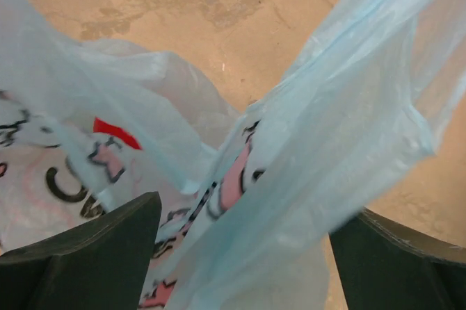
[request] How far do I shift left or right to line up with the plastic bag at column 323, row 143 in mm? Positive means right.
[reply] 29
